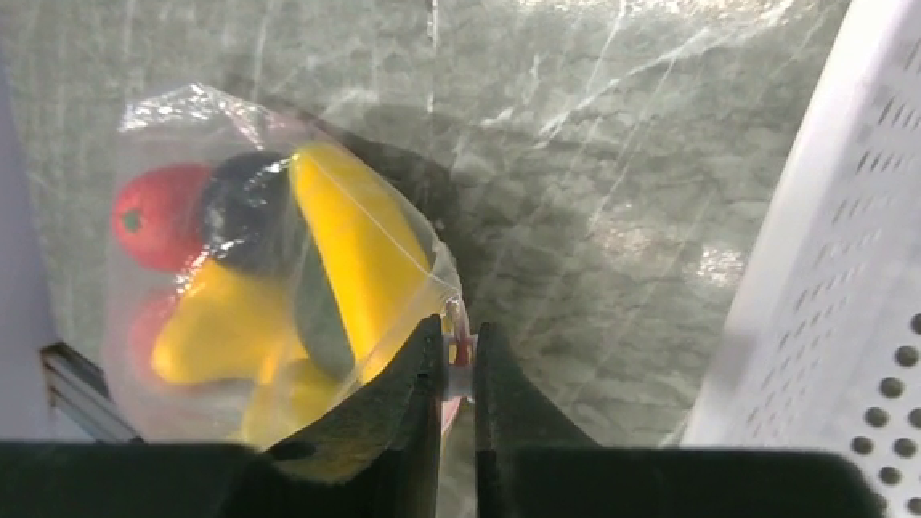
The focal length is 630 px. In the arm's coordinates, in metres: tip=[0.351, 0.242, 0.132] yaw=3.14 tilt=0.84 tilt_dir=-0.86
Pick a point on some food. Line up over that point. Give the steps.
Food: at (156, 230)
Going straight down, the gripper lands at: (656, 235)
Gap right in the image ≈ -0.290 m
Gap up in the image ≈ -0.028 m
Image right, in the arm's axes = (cos(yaw), sin(yaw)) = (cos(3.14), sin(3.14)) = (-1.000, 0.002)
Image up, in the arm's axes = (-sin(yaw), cos(yaw)) = (-0.002, -1.000)
Move = gap right × image right + gap up × image up = -0.290 × (-1.000, 0.002) + (-0.028) × (-0.002, -1.000) = (0.290, 0.027) m
New position = tip + move = (0.351, 0.242) + (0.290, 0.027) = (0.641, 0.269) m
Distance to move = √(0.290² + 0.027²) = 0.291 m
Lined up already (within 0.02 m)? 0.291 ≥ 0.02, so no
